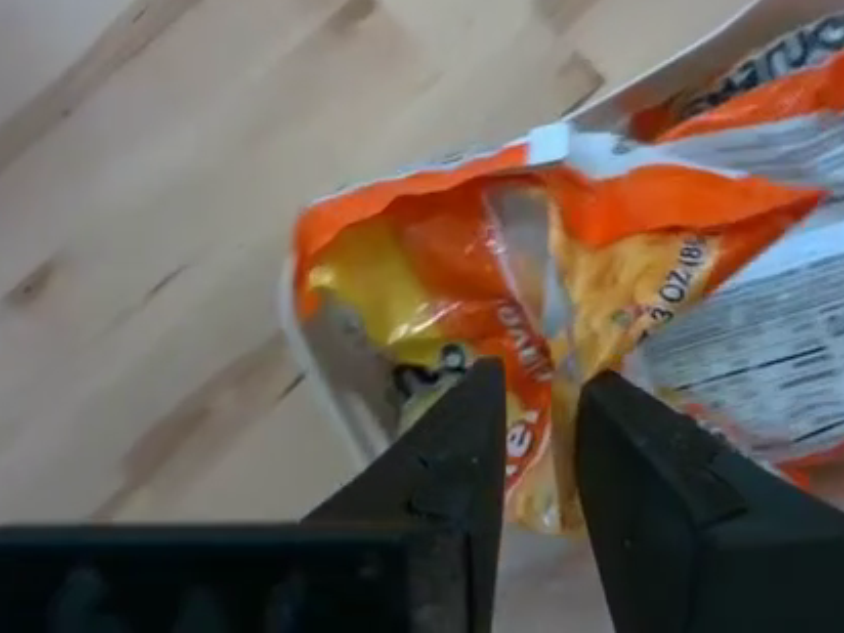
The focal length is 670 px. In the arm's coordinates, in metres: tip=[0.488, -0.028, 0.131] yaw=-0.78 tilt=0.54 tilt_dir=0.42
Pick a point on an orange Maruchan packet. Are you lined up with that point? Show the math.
Orange Maruchan packet: at (494, 285)
Spot straight below the gripper: (526, 385)
Gap right in the picture ~ -0.005 m
Gap up in the picture ~ 0.018 m
Picture right, in the arm's axes = (cos(yaw), sin(yaw)) = (cos(-0.78), sin(-0.78)) = (0.711, -0.703)
Picture up, in the arm's axes = (-sin(yaw), cos(yaw)) = (0.703, 0.711)
Move = gap right * picture right + gap up * picture up = -0.005 * (0.711, -0.703) + 0.018 * (0.703, 0.711) = (0.009, 0.016) m
New position = tip + move = (0.488, -0.028) + (0.009, 0.016) = (0.497, -0.012) m
Length of the move = sqrt(0.009**2 + 0.016**2) = 0.018 m
Lined up (within 0.02 m)? 0.018 < 0.02, so yes
